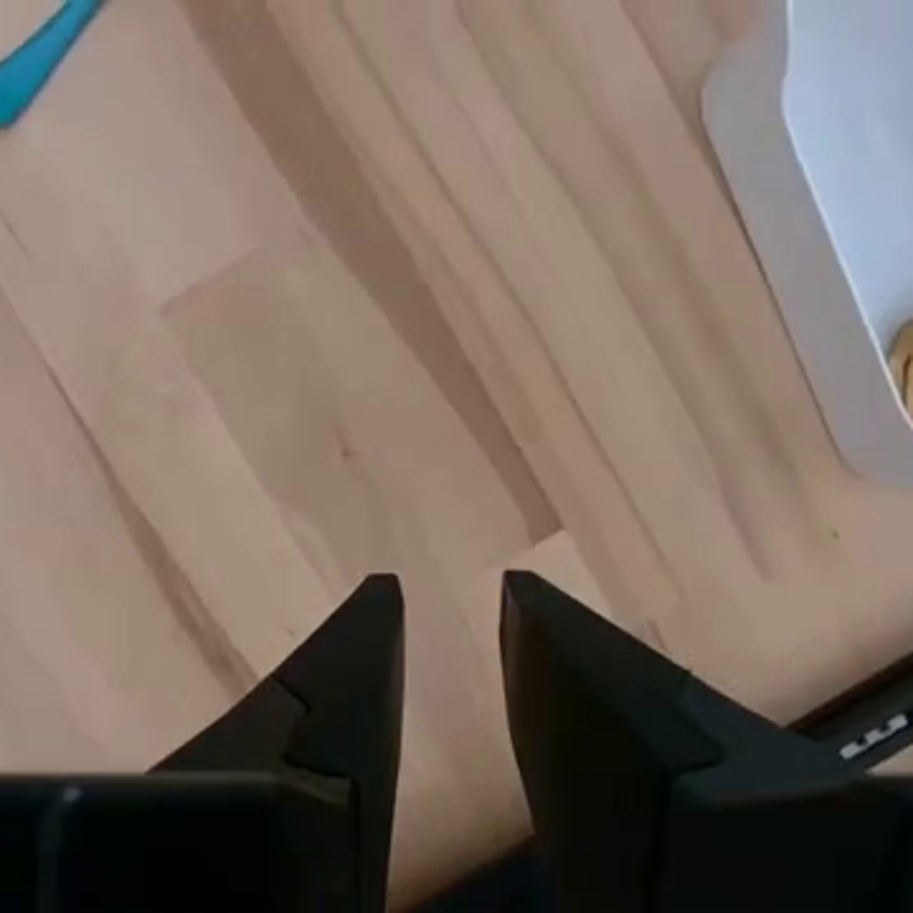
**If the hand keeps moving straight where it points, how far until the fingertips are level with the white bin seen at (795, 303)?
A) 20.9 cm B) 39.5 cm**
A) 20.9 cm

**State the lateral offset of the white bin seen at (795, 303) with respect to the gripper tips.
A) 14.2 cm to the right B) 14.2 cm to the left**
A) 14.2 cm to the right

